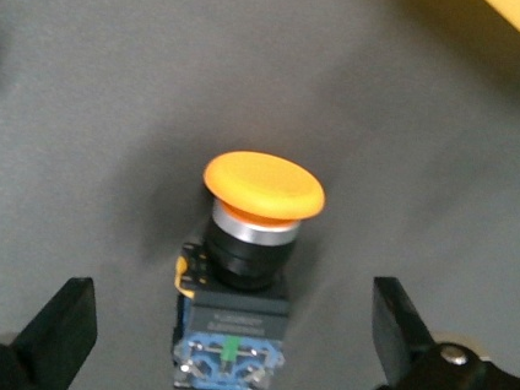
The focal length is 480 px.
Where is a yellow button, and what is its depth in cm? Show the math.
Position in the image: (261, 185)
Edges: (205, 173), (323, 203)
Size in the image = √((323 − 205)² + (203 − 173)²) = 122 px
Actual size ≈ 3.8 cm
Depth = focal length × actual size / size in the image = 480 × 3.8 / 122 = 15.0 cm
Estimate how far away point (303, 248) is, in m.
0.183
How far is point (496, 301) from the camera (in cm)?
20.3
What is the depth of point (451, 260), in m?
0.194
